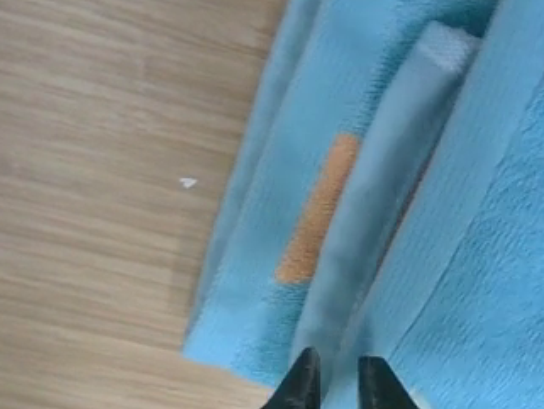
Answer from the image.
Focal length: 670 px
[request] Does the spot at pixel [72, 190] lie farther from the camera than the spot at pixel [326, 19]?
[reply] Yes.
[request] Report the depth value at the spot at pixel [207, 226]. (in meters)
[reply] ~0.182 metres.
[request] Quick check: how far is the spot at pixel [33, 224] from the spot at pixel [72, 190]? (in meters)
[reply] ~0.016 metres.
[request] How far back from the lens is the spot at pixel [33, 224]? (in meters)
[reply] ~0.186 metres.
